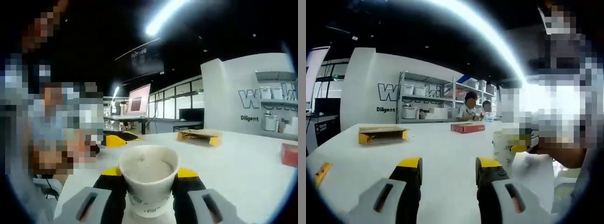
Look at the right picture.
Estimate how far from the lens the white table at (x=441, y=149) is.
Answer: 34.8 cm
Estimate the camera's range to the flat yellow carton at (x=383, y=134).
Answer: 39.1 cm
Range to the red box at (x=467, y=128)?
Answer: 67.0 cm
